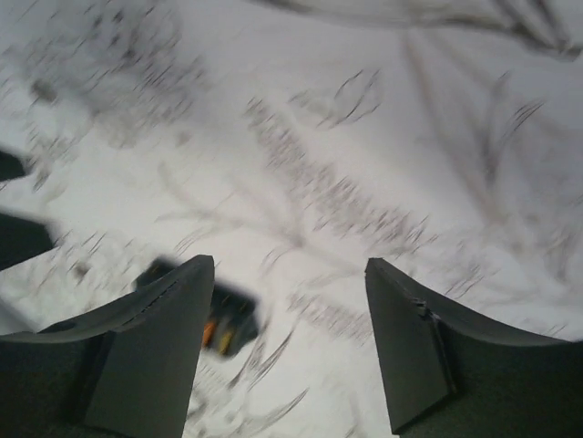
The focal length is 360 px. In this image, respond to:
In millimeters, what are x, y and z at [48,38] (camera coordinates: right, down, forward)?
(-201, -149, 289)

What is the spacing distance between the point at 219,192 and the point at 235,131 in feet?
0.16

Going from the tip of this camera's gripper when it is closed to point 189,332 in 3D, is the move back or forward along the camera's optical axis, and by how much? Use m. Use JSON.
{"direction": "back", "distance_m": 0.033}

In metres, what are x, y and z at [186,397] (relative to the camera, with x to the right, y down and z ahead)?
(-0.035, 0.057, 0.115)

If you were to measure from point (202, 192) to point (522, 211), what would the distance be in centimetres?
23.9

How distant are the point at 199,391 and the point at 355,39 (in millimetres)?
315

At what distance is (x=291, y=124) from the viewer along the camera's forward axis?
10.58 inches

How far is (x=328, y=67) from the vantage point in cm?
25.8

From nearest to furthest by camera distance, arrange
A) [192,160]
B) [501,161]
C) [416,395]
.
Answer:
[416,395]
[501,161]
[192,160]

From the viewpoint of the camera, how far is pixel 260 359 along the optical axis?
0.30 metres

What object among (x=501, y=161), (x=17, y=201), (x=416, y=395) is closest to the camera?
(x=416, y=395)

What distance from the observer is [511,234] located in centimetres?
25.5

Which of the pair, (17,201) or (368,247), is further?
(17,201)

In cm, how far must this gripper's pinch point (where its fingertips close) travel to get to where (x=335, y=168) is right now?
13.8

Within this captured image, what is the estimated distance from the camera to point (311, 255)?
282mm

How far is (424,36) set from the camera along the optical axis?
0.801 ft

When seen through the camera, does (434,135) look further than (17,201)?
No

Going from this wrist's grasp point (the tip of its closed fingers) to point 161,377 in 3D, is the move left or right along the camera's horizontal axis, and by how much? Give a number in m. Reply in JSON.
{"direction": "left", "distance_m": 0.029}

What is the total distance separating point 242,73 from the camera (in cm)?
26.9

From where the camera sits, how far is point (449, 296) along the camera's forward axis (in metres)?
0.27

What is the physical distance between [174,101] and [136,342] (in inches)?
9.59

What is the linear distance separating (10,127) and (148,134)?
0.13m

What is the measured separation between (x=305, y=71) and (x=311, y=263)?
0.14 metres

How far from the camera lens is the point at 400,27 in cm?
24.6

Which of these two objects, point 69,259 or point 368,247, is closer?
point 368,247

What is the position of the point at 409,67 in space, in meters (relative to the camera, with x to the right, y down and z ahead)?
(0.081, -0.108, 0.249)

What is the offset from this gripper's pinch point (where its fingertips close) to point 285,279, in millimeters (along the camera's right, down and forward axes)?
(-1, 29, 140)
